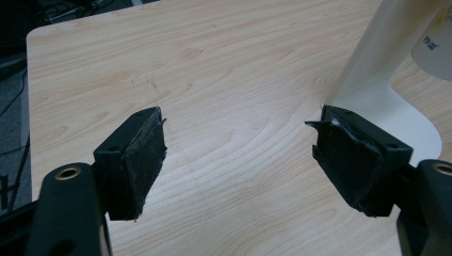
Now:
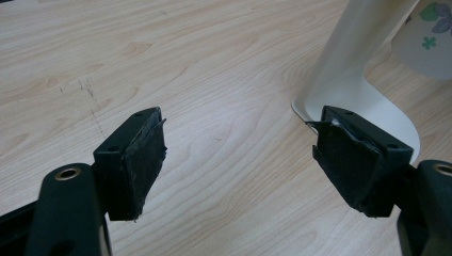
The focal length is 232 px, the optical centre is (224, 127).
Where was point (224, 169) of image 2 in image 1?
[259, 152]
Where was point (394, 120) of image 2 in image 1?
[418, 124]
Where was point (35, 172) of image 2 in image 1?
hidden
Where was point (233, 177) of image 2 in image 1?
[267, 159]
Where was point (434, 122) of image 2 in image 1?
out of view
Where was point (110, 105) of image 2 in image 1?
[169, 95]
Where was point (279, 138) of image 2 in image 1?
[308, 132]
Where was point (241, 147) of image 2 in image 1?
[274, 136]
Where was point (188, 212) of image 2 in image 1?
[228, 182]
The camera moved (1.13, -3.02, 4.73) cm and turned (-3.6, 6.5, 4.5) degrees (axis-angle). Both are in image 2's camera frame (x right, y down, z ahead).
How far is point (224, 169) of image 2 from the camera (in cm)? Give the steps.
Same point in image 1: (259, 152)
Lens distortion: small
Without the rotation = (259, 152) rotated by (3.6, -6.5, -4.5) degrees = (234, 135)
Parallax in y = 135 - 169 = -34 px
Pixels from centre = 135 - 127 = 8 px
Depth = (focal length · move down - pixels from centre · move ahead) / parallax = (232 · (-3.02) - 8 · 4.73) / (-34) = (-700.64 - 37.84) / (-34) = -738.48 / (-34) = 21.7 cm
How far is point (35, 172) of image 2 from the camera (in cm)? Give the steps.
Same point in image 1: hidden, so can't triangulate
Depth by eye ≈ 20.6 cm
